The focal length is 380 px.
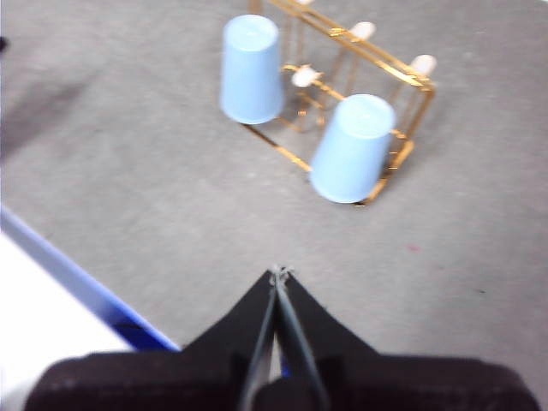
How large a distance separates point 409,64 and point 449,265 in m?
0.315

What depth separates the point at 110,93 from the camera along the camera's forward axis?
562 mm

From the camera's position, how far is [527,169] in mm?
521

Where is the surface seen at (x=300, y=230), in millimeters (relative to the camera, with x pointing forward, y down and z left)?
(483, 33, -25)

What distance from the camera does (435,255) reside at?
471 mm

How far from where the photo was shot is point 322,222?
1.601 ft

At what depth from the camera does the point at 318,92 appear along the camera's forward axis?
570 mm

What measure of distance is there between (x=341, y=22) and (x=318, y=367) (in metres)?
0.653

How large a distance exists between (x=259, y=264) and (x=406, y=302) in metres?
0.177

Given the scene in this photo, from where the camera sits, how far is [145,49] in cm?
59.8

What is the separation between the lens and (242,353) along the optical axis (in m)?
0.078

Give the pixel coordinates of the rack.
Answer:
(402,73)

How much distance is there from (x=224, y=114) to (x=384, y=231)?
0.902 feet

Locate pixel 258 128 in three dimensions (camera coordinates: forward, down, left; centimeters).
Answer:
(54.3, -10.8, 3.2)

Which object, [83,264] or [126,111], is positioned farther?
[126,111]

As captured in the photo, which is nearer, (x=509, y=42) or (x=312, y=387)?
(x=312, y=387)

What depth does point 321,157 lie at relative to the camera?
1.402 feet

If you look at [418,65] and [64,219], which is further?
[64,219]
